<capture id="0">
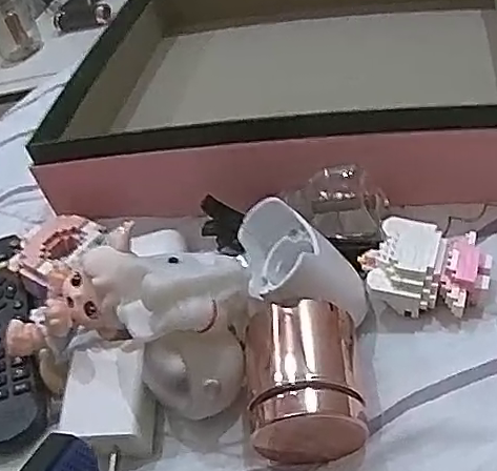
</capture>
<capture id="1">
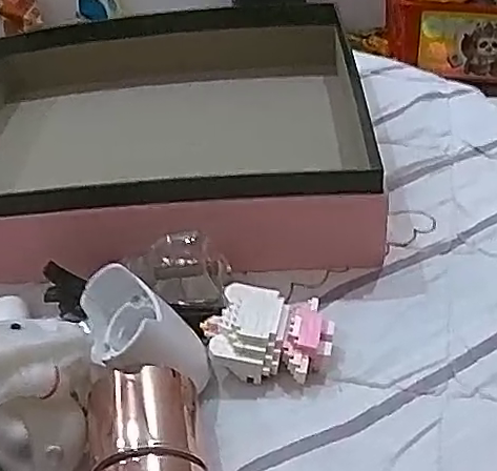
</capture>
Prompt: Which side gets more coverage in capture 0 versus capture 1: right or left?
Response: left

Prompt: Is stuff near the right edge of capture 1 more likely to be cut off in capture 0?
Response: yes

